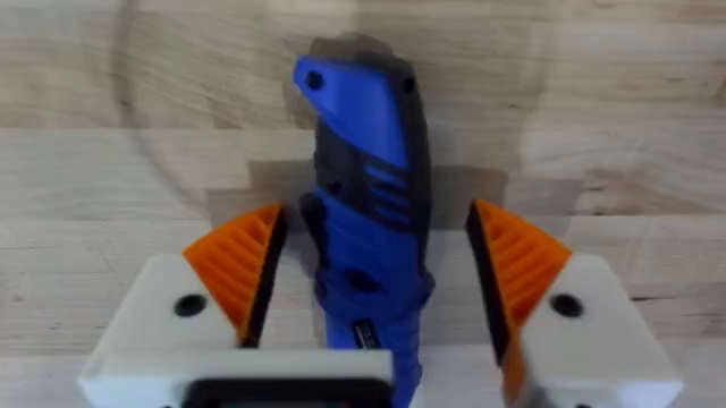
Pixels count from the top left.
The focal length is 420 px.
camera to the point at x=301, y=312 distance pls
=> 232 millimeters.
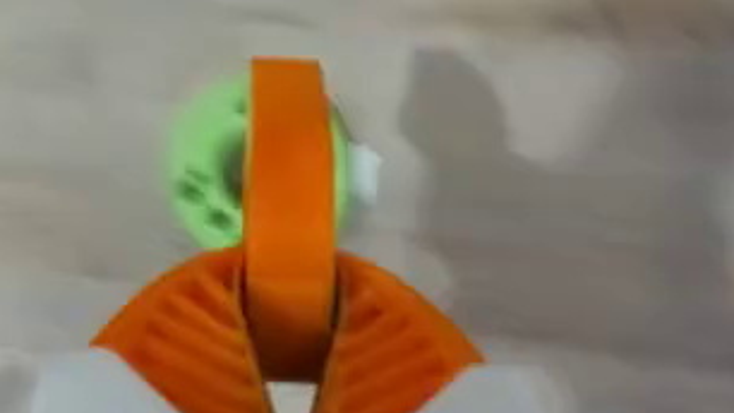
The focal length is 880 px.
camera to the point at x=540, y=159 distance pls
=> 407 millimeters.
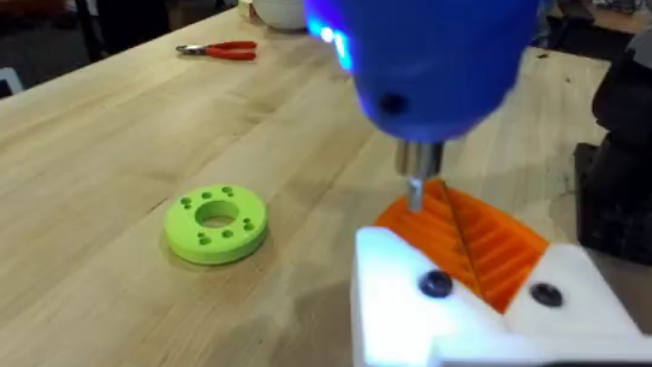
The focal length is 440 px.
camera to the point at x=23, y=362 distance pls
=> 294 millimeters.
